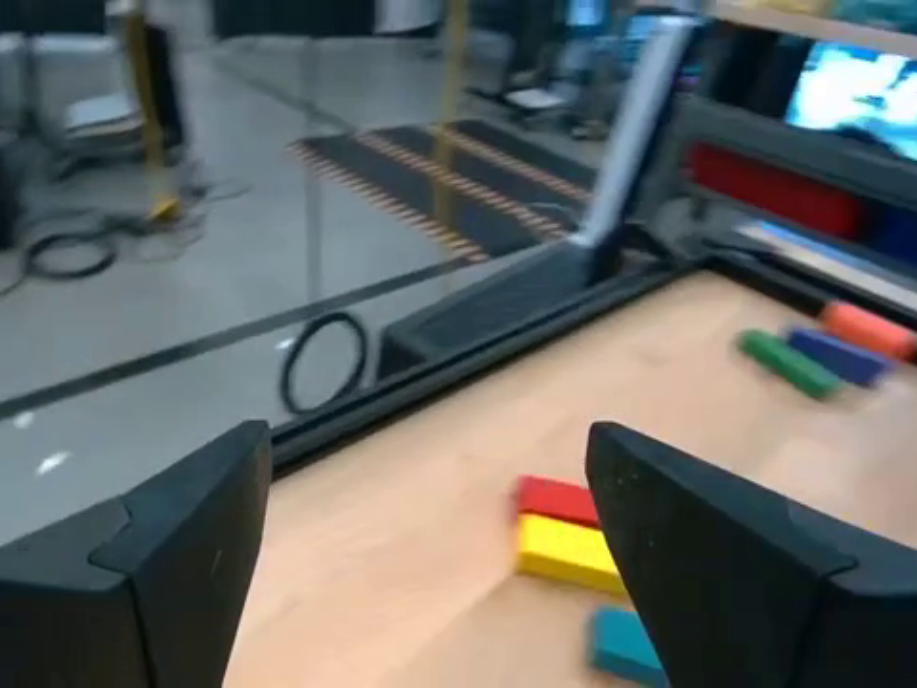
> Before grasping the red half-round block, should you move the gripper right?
yes
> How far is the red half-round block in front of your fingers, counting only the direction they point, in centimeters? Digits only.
18.4
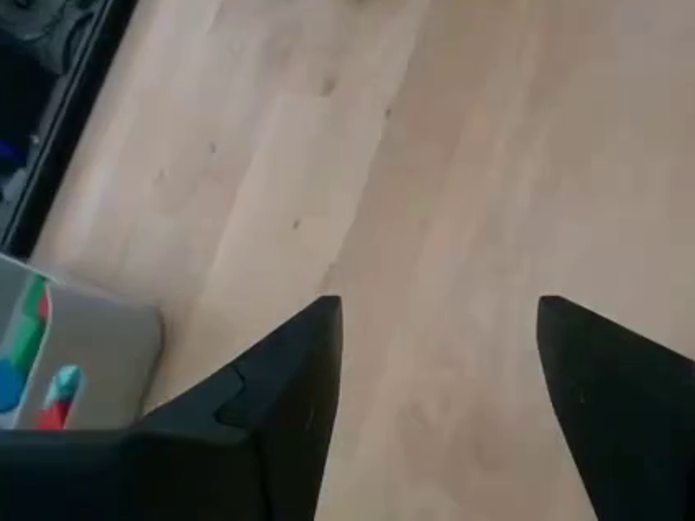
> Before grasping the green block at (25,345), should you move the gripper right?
no
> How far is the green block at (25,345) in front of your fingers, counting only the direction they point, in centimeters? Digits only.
22.4
